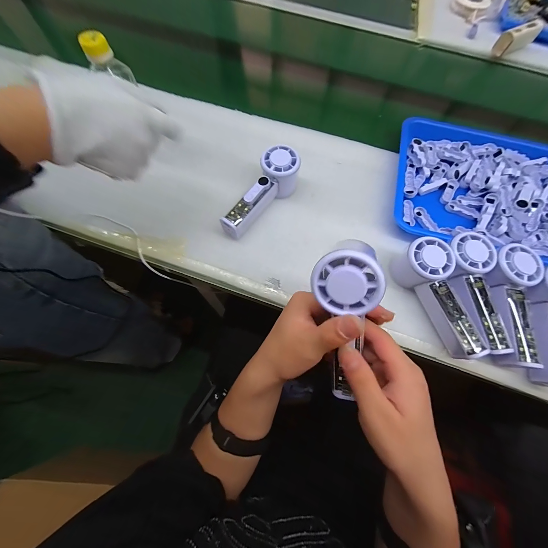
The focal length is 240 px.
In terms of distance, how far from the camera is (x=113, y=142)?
21.9 cm

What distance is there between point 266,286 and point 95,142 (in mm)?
235

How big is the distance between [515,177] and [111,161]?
60.3cm

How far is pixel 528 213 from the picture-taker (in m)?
0.38

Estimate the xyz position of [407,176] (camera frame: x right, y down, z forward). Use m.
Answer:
(0.224, -0.165, 0.406)

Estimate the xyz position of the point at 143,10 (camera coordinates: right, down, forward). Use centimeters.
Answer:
(-69.3, -140.2, 128.5)

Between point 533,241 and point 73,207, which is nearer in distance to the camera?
point 73,207

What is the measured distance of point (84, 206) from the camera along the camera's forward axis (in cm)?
33.6

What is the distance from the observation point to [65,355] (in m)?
0.43

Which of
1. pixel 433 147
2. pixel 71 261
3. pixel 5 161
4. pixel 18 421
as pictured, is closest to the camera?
pixel 5 161

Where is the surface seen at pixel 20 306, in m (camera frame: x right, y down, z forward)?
(-0.359, 0.047, 0.342)

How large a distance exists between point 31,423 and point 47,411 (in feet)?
0.20

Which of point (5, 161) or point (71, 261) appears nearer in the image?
point (5, 161)

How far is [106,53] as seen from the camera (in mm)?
302

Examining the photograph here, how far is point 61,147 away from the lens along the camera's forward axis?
0.660 feet

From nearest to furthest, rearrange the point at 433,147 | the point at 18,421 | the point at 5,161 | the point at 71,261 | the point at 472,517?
1. the point at 5,161
2. the point at 472,517
3. the point at 71,261
4. the point at 433,147
5. the point at 18,421

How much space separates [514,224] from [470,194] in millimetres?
78

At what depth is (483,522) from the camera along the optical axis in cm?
22.8

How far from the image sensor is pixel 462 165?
0.42 metres

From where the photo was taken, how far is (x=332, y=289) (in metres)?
0.20

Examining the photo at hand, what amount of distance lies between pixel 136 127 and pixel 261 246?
200 mm

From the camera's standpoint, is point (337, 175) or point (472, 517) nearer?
point (472, 517)

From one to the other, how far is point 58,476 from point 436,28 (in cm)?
161.0
